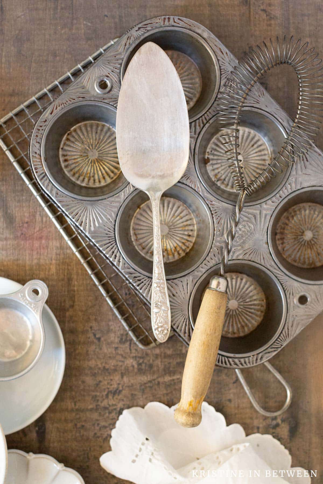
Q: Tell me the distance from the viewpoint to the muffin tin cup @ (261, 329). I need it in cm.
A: 34.3 centimeters.
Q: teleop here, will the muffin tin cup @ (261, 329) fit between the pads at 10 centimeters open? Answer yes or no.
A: Yes.
